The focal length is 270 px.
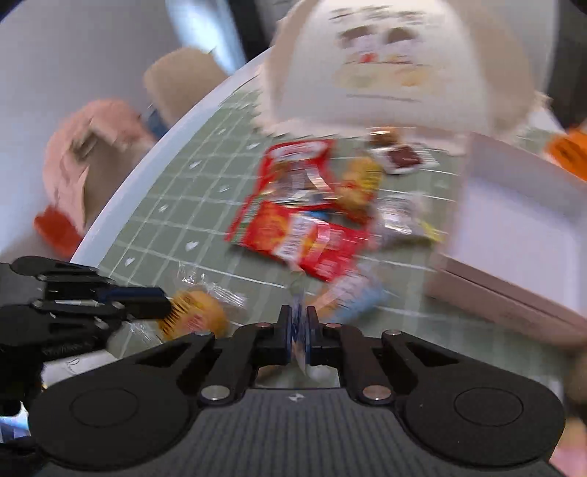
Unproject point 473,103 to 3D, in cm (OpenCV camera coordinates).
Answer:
(26.0, -21.2, 29.7)

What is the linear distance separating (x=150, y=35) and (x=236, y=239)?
8.060ft

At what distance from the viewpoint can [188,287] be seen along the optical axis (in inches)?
11.76

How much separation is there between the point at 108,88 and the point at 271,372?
2269 millimetres

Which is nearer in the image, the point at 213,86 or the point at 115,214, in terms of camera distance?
the point at 115,214

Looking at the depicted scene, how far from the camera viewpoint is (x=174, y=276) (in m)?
0.31

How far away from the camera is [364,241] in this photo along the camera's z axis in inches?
10.90

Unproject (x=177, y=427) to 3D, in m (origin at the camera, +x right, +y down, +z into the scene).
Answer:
(-0.024, 0.036, 0.042)

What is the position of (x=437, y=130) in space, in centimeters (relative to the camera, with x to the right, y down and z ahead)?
(21.0, -17.5, 34.1)

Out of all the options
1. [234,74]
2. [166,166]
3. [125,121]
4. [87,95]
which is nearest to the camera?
[166,166]

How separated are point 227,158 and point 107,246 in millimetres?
251

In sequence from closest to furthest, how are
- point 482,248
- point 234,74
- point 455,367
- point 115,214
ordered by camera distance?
point 455,367 < point 482,248 < point 115,214 < point 234,74

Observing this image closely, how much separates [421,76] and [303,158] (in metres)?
0.23

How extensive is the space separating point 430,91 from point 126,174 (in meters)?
1.13

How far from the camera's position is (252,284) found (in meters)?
0.28

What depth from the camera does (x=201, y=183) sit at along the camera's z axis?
402 millimetres

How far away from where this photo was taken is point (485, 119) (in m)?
0.30

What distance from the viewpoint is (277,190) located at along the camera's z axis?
0.32 meters

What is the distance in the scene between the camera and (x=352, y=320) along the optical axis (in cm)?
24.1

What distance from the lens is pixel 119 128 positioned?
2.761ft

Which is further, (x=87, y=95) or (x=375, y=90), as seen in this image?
(x=87, y=95)

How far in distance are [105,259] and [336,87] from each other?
45.8cm

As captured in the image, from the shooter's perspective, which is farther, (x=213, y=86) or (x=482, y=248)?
(x=213, y=86)
